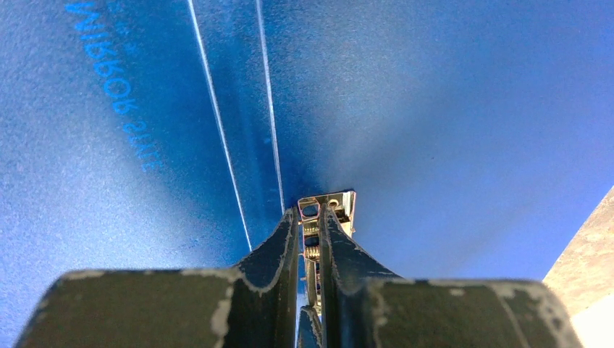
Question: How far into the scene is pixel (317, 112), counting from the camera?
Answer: 4.5 inches

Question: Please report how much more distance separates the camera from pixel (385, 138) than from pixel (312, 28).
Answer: 1.4 inches

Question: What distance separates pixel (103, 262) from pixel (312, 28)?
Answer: 5.0 inches

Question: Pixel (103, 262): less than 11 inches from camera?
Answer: Yes

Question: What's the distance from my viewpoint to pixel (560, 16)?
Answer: 4.5 inches

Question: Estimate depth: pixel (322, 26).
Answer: 3.7 inches

